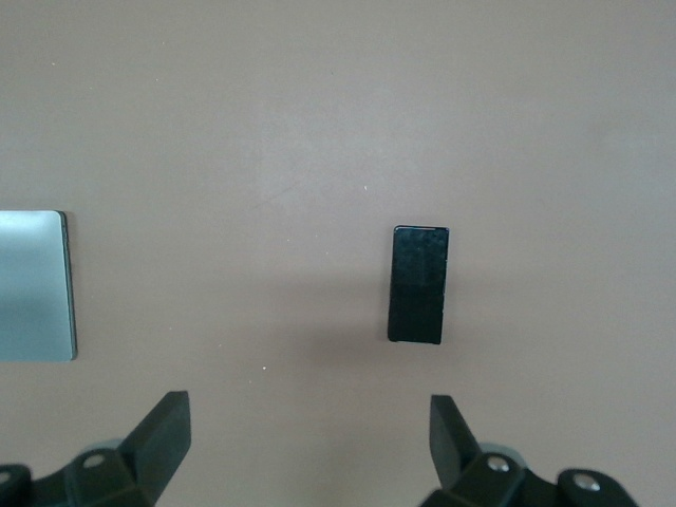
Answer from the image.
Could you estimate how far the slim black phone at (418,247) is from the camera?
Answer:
Maybe 54.4 centimeters.
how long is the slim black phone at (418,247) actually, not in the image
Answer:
Around 15.5 centimeters long.
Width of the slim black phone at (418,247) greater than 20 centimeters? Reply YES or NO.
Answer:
NO
